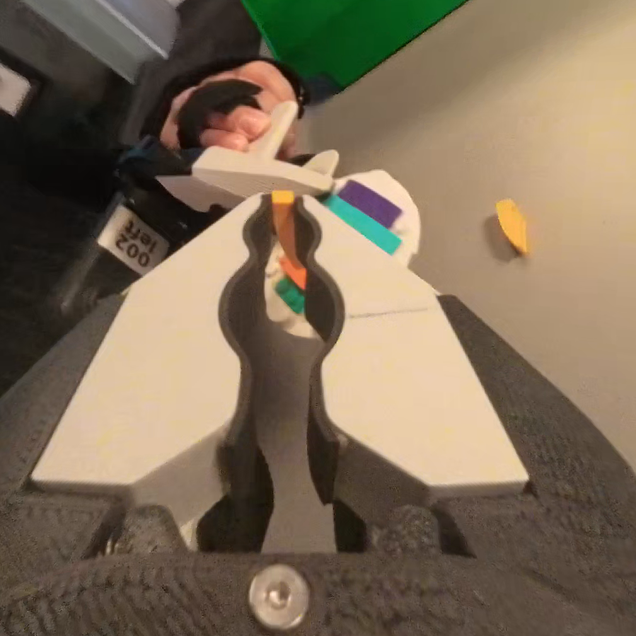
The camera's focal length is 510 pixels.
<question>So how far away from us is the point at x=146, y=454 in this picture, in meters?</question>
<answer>0.070 m</answer>
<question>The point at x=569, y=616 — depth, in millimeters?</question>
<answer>55 mm</answer>
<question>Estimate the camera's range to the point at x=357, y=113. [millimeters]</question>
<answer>323 mm</answer>
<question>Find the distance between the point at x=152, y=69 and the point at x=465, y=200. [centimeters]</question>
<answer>313.9 cm</answer>
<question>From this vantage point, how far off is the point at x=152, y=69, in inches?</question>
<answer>110.5 in</answer>
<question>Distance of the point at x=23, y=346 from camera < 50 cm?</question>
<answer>yep</answer>
